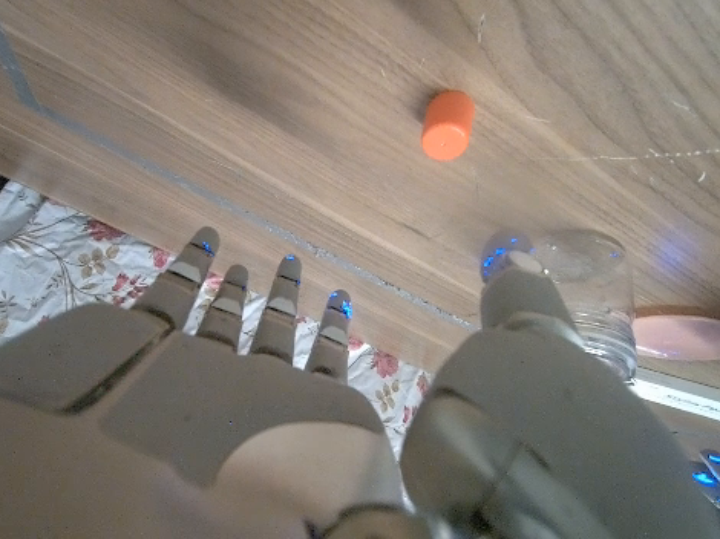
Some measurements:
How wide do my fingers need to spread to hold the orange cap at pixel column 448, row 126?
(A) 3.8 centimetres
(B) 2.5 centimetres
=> (B) 2.5 centimetres
